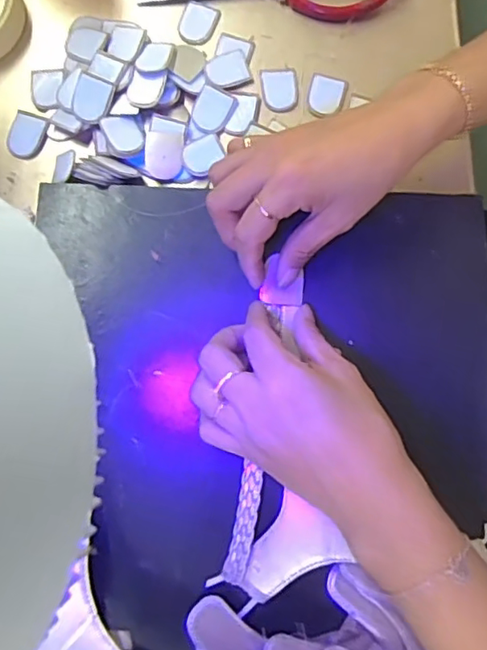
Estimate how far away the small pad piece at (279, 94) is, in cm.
42.9
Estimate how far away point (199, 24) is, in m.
0.434
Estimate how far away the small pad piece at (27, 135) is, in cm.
41.6
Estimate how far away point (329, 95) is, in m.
0.425
